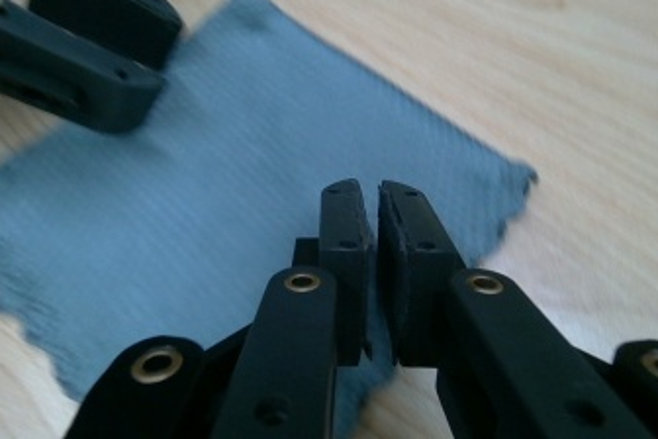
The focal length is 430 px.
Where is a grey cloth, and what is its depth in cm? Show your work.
Position in the image: (126, 234)
Edge pixels: (43, 348), (403, 94)
Apparent size = sqrt((403 - 43)**2 + (348 - 94)**2) = 441 px
Real size ~ 12.7 cm
Depth = focal length * real size / apparent size = 430 * 12.7 / 441 = 12.4 cm
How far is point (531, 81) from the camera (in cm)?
14.5
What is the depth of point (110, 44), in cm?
14.0
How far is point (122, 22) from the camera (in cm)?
13.6
